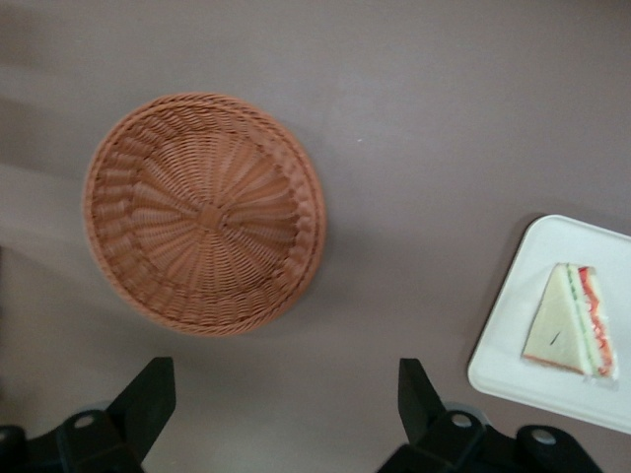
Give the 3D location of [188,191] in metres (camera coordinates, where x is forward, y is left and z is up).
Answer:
(0.489, 0.166, 0.064)

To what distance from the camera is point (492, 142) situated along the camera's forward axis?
0.478 m

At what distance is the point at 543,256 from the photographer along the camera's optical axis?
1.656ft

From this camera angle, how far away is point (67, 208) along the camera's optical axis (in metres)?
0.511

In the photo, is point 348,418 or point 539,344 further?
point 348,418

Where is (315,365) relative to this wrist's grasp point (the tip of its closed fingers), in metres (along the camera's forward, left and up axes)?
(0.387, -0.009, -0.126)

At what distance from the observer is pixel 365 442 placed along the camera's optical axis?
1.893 ft

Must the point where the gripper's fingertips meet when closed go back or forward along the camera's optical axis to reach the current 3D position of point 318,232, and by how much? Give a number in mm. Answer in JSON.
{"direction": "forward", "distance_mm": 288}

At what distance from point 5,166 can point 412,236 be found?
54.5cm

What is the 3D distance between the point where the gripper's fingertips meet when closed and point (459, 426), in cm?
8.0

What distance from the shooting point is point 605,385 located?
21.45 inches

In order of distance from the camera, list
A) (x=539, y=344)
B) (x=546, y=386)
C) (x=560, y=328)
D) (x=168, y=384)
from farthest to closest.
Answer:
(x=546, y=386), (x=539, y=344), (x=560, y=328), (x=168, y=384)

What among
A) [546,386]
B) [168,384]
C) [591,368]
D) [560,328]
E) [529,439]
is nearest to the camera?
[529,439]

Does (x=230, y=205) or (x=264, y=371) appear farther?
(x=264, y=371)

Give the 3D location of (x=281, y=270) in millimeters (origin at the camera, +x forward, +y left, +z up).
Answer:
(500, 48, -38)

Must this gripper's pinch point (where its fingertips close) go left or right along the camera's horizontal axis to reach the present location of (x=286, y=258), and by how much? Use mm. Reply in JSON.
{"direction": "left", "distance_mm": 29}

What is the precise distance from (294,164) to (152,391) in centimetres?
34.8

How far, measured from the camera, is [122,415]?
112 mm

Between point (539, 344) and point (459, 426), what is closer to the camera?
point (459, 426)

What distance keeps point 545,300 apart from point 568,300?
0.123ft

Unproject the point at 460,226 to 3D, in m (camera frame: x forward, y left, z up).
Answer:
(0.502, -0.188, 0.020)

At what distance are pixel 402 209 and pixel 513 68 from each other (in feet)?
0.699

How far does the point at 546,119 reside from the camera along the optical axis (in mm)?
471

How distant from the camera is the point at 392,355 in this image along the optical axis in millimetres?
545

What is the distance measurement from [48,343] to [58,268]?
0.118 meters

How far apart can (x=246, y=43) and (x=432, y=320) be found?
0.433 metres

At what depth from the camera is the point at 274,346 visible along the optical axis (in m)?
0.546
